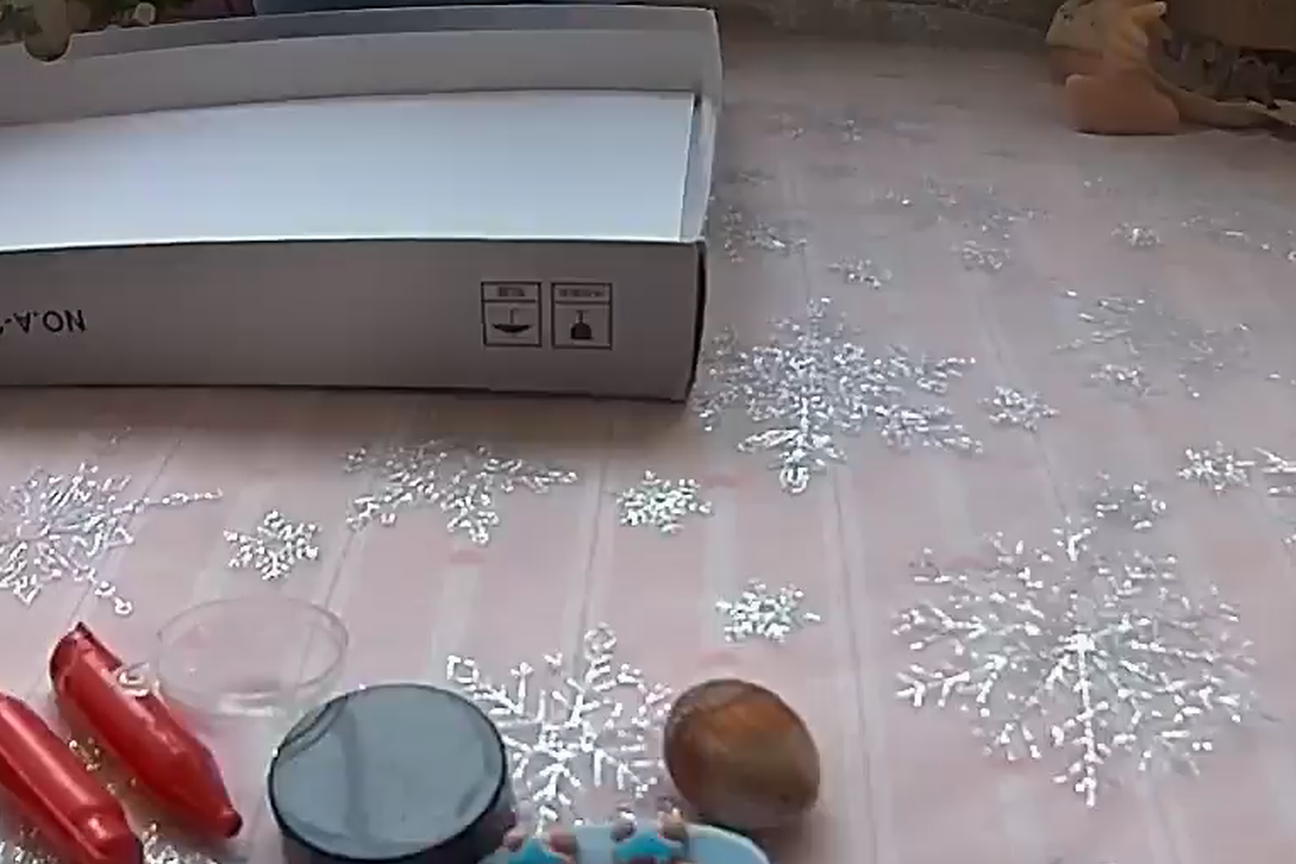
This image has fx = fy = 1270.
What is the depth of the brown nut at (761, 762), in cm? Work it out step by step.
Physical span ≈ 2.2 cm
Edges: (663, 731), (818, 780)
Apparent span = √((818 − 663)² + (780 − 731)²) = 163 px
Depth = focal length × physical span ÷ apparent span = 1270 × 2.2 ÷ 163 = 17.1 cm
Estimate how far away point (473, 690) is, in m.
0.20
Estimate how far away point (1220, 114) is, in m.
0.46
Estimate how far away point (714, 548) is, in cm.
22.5
